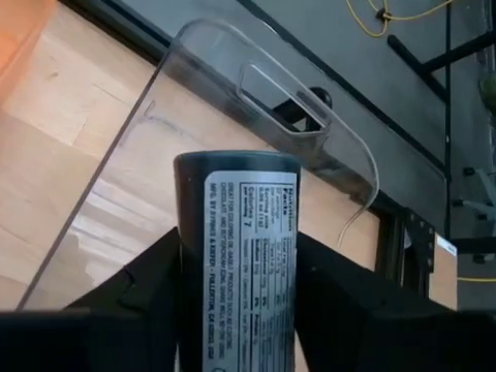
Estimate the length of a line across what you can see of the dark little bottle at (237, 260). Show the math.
Physical size ≈ 2.7 cm
Opposite edges: (183, 260), (296, 260)
Size in pixels = 296 - 183 = 113 px
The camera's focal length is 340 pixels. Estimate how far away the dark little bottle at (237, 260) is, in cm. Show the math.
Depth = focal length × physical size / size in pixels = 340 × 2.7 / 113 = 8.1 cm
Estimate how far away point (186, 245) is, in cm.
8.1
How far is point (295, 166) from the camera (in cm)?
8.1
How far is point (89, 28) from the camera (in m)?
0.262
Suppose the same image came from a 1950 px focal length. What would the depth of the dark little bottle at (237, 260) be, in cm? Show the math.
Depth = focal length × physical size / size in pixels = 1950 × 2.7 / 113 = 46.6 cm
